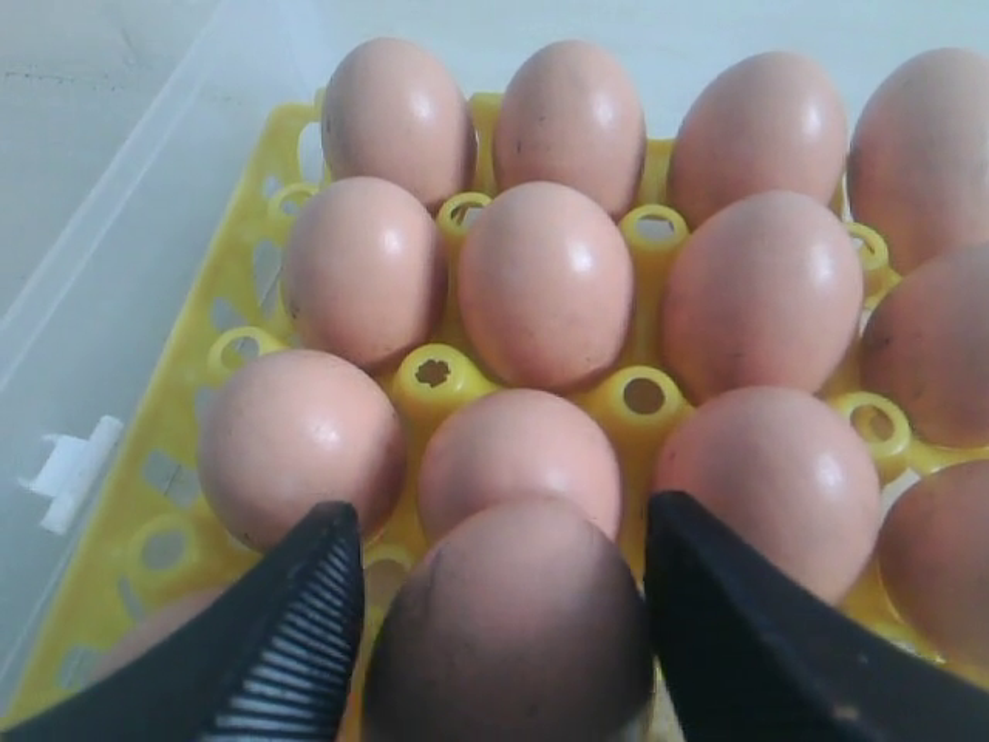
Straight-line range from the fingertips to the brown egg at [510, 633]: 25 mm.
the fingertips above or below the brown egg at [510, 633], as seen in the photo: Above.
